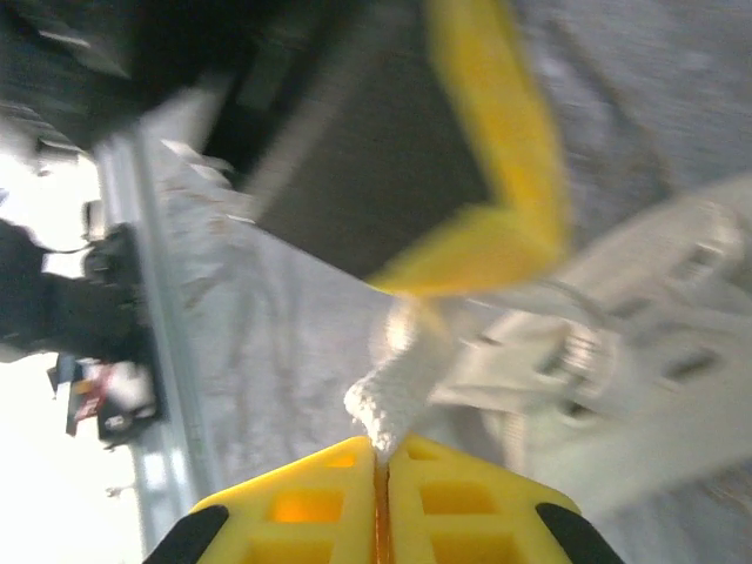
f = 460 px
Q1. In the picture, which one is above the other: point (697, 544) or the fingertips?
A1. In the picture, the fingertips are above point (697, 544).

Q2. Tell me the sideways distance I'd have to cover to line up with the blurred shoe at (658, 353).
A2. The TCP must translate sideways to align with the blurred shoe at (658, 353), by 90 mm right.

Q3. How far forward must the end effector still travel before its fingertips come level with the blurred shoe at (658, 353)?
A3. The forward offset of the blurred shoe at (658, 353) from the gripper's fingertips along the gripper's axis is 54 mm.

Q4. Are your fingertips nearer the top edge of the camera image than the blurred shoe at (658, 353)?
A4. No.

